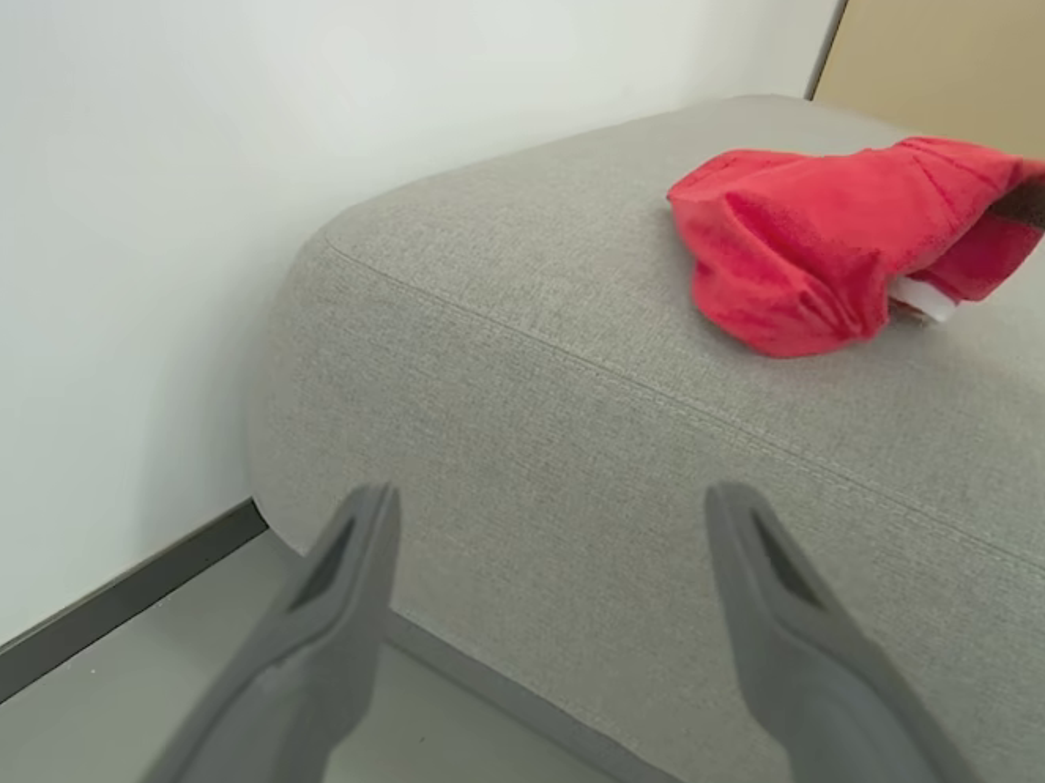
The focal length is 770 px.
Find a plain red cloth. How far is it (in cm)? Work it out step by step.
Pixel: (823, 248)
Edges: (868, 149), (882, 326)
Size in pixels = sqrt((882 - 868)^2 + (326 - 149)^2) = 178 px
Actual size ≈ 9.0 cm
Depth = focal length * actual size / size in pixels = 770 * 9.0 / 178 = 38.9 cm
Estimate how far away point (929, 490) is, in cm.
35.3
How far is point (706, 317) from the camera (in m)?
0.401
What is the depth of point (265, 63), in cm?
47.3
